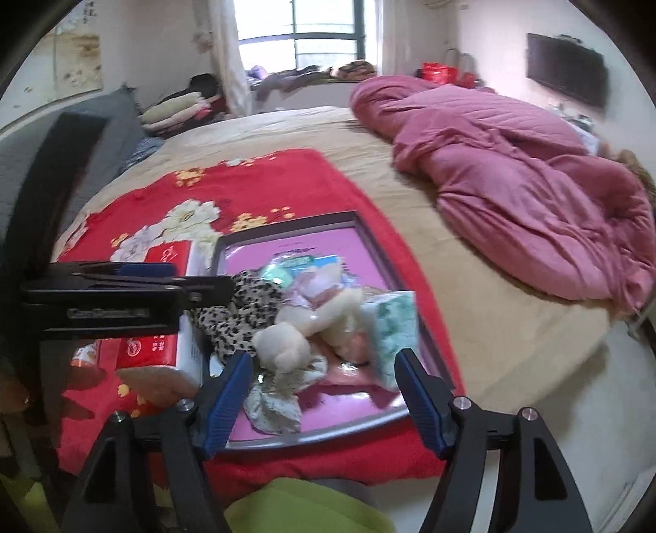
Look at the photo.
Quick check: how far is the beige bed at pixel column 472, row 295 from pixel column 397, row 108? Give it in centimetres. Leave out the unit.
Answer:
74.8
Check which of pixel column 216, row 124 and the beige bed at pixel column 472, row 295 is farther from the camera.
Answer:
pixel column 216, row 124
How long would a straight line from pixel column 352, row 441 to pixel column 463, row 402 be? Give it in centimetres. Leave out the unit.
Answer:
15.4
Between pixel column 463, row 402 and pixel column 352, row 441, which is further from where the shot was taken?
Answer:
pixel column 352, row 441
